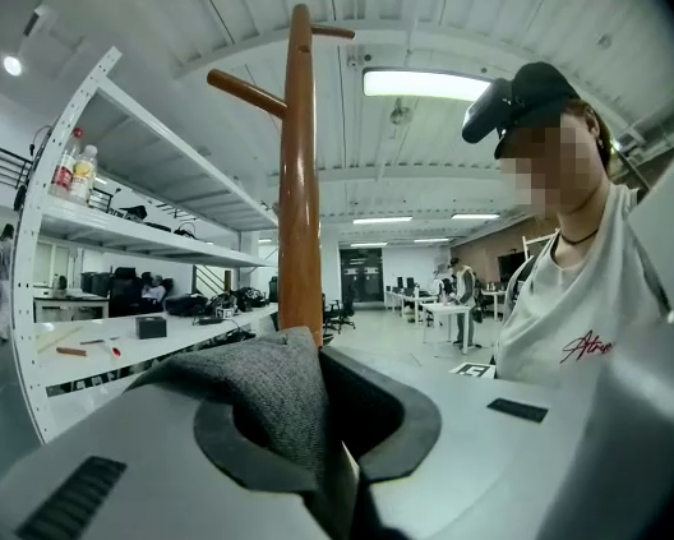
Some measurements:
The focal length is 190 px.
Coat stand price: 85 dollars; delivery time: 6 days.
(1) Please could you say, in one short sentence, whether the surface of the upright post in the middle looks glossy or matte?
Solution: The post's surface looks glossy, with light reflecting off it.
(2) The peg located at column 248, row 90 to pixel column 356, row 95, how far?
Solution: About 6.2 ft.
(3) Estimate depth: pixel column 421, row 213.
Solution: About 14.7 ft.
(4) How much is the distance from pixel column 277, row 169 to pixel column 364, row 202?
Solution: About 6.7 ft.
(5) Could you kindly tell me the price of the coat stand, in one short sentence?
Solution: The coat stand costs 85 dollars.
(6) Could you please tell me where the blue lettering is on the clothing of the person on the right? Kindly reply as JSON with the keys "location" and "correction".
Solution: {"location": "on the front of the light-coloured top", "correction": "The lettering is red, not blue."}
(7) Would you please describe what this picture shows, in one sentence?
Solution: A gripper is close to a piece of grey fabric and an upright brown post with pegs, in a bright workspace with shelves, tables and a person wearing headgear on the right.
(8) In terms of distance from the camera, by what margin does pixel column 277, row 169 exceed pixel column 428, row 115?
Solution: About 2.9 ft.
